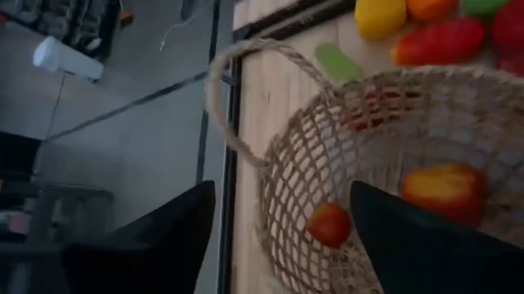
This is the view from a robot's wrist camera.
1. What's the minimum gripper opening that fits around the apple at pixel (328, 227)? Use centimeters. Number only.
5.3
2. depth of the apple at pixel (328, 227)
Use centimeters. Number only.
34.5
